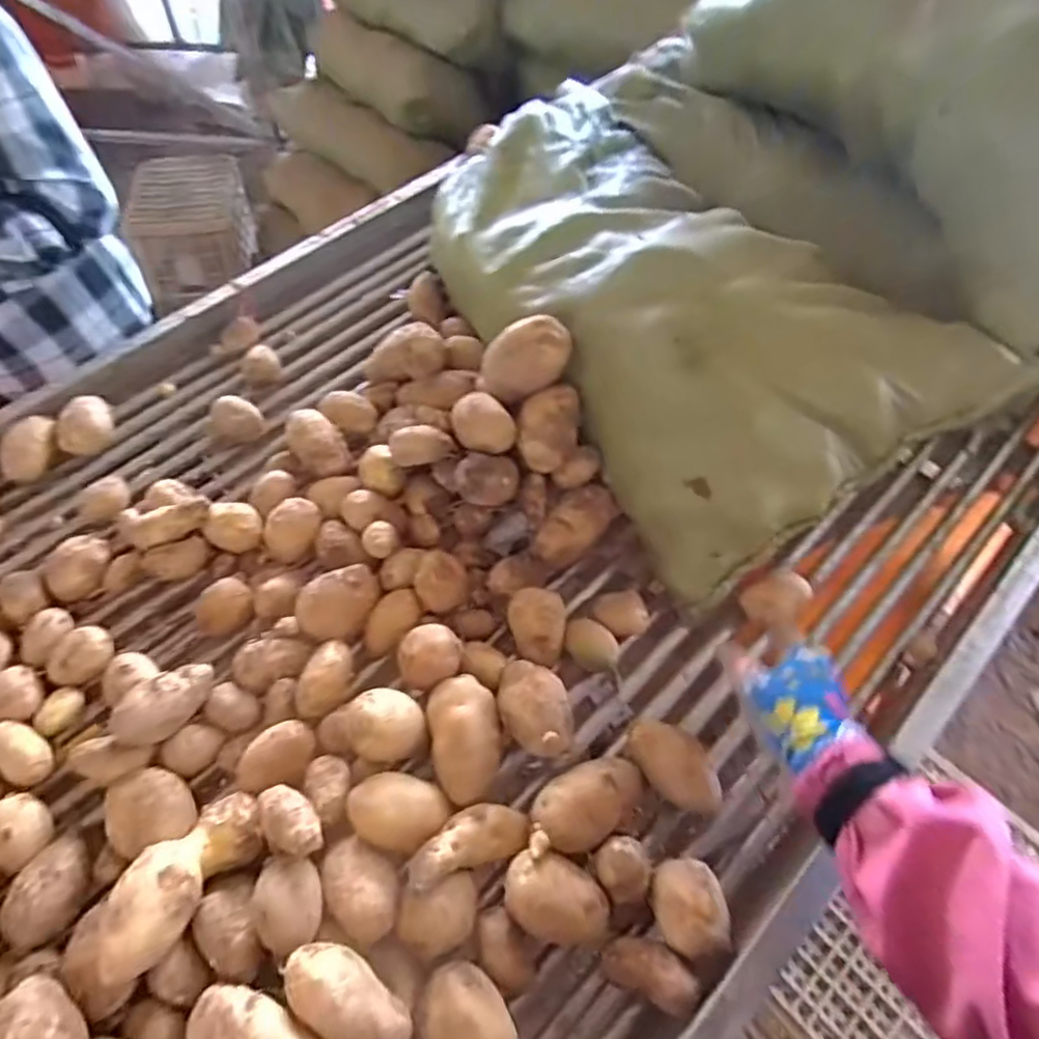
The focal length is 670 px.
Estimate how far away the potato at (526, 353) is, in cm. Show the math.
Endpoints: (481, 357), (571, 357)
Real size ≈ 9.9 cm
Size in pixels = 571 - 481 = 90 px
Distance from the camera = focal length · real size / size in pixels = 670 · 9.9 / 90 = 73.7 cm
